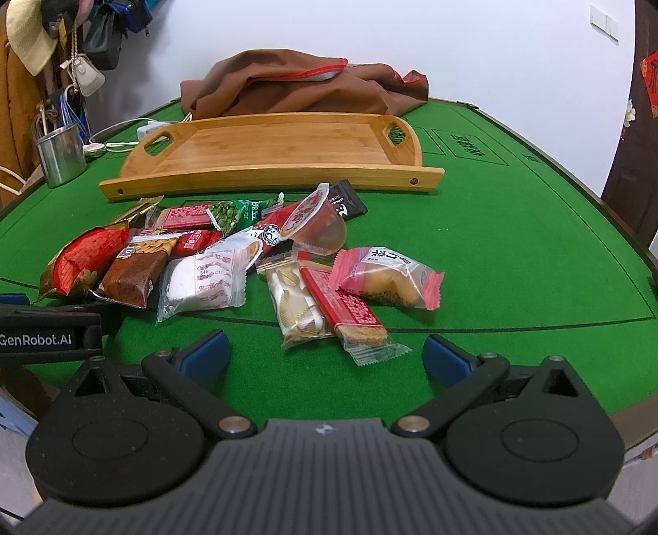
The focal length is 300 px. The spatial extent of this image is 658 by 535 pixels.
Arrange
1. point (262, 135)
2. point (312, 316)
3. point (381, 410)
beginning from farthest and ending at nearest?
point (262, 135) > point (312, 316) > point (381, 410)

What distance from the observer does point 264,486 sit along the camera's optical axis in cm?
3.9

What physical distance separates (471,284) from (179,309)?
193 millimetres

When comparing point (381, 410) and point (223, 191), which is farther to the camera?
point (223, 191)

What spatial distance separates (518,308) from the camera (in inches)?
7.07

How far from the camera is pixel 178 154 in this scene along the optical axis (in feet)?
1.246

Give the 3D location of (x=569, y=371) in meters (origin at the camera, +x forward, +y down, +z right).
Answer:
(0.065, 0.033, 0.074)

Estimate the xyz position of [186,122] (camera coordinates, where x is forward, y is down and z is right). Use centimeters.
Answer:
(45.7, -24.2, -24.0)

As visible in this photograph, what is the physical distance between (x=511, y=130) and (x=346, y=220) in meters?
0.617

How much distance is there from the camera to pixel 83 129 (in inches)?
25.58

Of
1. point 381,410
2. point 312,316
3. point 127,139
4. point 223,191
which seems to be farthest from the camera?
point 127,139

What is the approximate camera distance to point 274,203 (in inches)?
9.18

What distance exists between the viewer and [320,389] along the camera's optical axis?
14.0 cm

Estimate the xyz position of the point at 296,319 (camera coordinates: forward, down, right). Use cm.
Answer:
(15.7, 3.0, -1.4)

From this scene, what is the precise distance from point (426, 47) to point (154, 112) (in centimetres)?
85.0

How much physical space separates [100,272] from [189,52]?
0.979 meters

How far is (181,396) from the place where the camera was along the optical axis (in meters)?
0.065

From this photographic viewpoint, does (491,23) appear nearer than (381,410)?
No

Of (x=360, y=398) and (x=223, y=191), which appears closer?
(x=360, y=398)

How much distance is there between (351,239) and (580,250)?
0.246m

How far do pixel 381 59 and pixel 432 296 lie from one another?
0.907 meters

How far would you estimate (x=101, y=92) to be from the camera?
843mm

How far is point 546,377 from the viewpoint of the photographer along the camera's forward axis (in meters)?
0.066
